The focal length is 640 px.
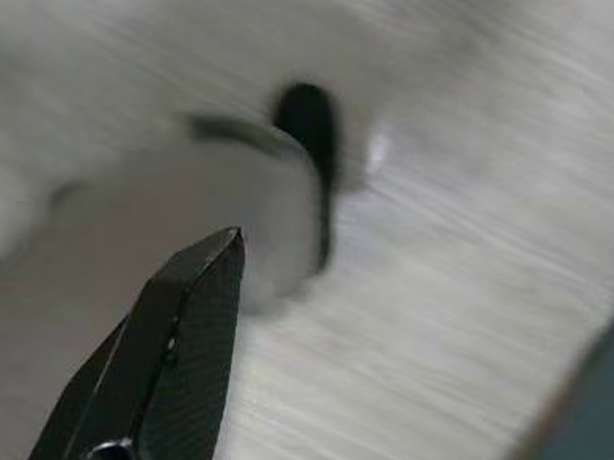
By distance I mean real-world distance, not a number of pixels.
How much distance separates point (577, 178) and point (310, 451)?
427 millimetres

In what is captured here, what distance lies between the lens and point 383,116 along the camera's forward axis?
0.638 meters

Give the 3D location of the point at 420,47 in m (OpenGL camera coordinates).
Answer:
(0.113, 0.183, -0.617)

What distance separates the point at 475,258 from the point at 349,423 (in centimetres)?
23.8

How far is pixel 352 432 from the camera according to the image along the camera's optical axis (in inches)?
29.19

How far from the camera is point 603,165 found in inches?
24.50

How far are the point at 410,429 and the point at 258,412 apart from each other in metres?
0.173

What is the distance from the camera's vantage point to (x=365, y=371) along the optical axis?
0.720 metres

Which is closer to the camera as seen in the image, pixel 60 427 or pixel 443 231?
pixel 60 427

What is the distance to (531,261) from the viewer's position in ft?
2.164

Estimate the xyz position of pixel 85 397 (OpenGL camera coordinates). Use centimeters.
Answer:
(-2.5, -1.9, -7.7)

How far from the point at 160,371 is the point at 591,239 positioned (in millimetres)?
645

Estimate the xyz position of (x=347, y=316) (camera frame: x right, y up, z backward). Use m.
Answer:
(0.046, -0.093, -0.704)

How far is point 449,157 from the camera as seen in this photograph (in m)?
0.643

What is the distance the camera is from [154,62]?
644 millimetres

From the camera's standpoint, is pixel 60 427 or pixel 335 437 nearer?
pixel 60 427

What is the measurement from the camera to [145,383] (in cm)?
7.8

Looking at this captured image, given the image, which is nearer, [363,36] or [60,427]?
[60,427]

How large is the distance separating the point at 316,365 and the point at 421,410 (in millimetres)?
128

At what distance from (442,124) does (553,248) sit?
7.00 inches

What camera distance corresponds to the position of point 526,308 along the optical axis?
26.50 inches
